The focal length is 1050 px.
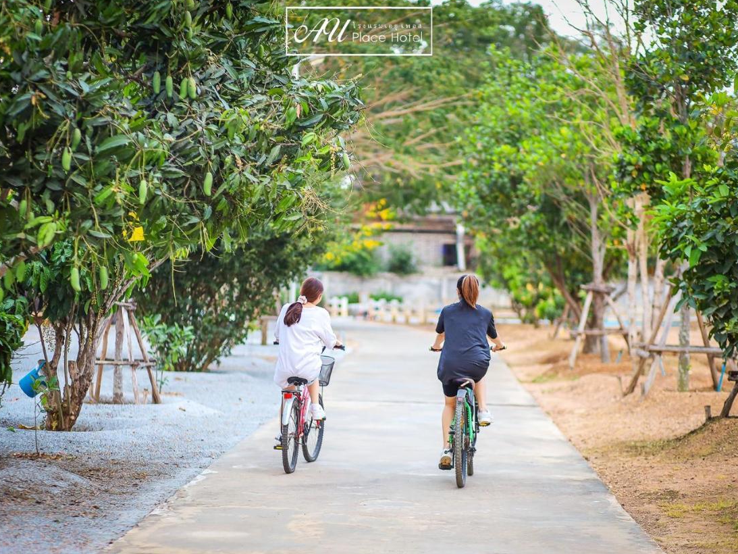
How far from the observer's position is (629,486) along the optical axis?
9.21 meters

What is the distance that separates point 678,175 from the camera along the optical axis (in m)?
13.3

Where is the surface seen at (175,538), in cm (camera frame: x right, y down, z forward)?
(-122, 165, 662)

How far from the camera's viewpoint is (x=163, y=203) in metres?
6.46

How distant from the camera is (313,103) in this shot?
7.61 meters

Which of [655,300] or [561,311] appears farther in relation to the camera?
[561,311]

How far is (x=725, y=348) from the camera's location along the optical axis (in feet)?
37.1

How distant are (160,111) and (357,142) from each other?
18.5 meters

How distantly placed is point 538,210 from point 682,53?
9065 mm

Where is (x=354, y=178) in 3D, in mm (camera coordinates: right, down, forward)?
(-115, -796, 8533)

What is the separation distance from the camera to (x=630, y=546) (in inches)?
266

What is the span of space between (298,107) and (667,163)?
22.7 feet

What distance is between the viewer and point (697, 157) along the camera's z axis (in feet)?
41.5

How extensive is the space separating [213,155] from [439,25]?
58.4ft

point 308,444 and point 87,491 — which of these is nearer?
point 87,491

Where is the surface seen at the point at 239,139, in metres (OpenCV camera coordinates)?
(-0.86, -0.92, 7.02)

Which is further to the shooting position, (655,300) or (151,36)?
(655,300)

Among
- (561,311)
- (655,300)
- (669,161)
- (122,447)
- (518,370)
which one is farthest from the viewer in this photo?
(561,311)

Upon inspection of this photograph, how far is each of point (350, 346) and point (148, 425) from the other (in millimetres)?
17452

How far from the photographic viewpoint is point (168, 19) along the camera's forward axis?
23.2 ft

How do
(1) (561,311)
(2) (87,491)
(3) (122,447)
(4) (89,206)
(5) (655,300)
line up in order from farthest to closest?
(1) (561,311) → (5) (655,300) → (3) (122,447) → (2) (87,491) → (4) (89,206)

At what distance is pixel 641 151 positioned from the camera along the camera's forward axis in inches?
515

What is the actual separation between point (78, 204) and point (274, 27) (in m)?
2.32
